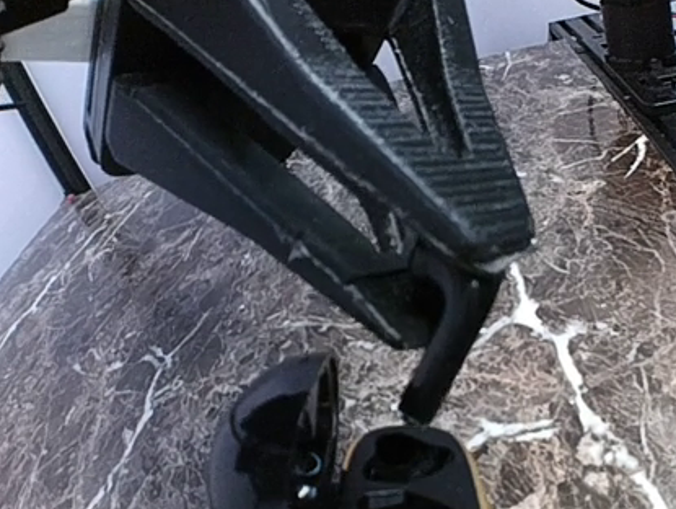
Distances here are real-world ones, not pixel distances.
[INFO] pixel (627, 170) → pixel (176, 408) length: 0.307 meters
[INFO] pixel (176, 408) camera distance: 0.298 meters
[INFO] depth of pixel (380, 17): 0.105 meters
